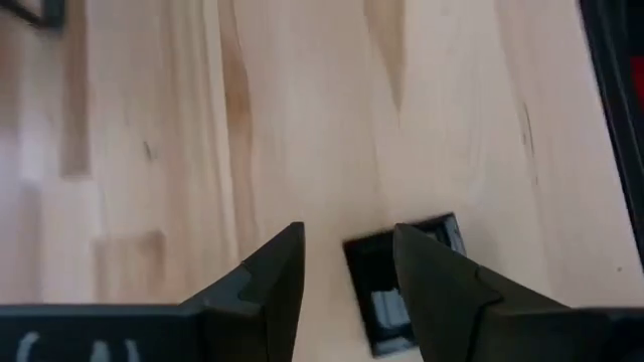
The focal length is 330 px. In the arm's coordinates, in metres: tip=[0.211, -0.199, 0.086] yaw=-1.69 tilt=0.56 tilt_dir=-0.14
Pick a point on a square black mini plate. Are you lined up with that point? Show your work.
Square black mini plate: at (377, 270)
Spot straight below the gripper: (339, 247)
Error right in the picture: about 0.022 m
Error up in the picture: about -0.014 m
Picture right, in the arm's axes = (cos(yaw), sin(yaw)) = (cos(-1.69), sin(-1.69)) = (-0.119, -0.993)
Picture up, in the arm's axes = (-sin(yaw), cos(yaw)) = (0.993, -0.119)
Move = error right * picture right + error up * picture up = 0.022 * (-0.119, -0.993) + (-0.014) * (0.993, -0.119) = (-0.017, -0.020) m
Goal = tip + move = (0.211, -0.199) + (-0.017, -0.020) = (0.194, -0.219) m
Length of the move = sqrt((-0.017)^2 + (-0.020)^2) = 0.026 m
Lined up (within 0.02 m)? 0.026 >= 0.02, so no
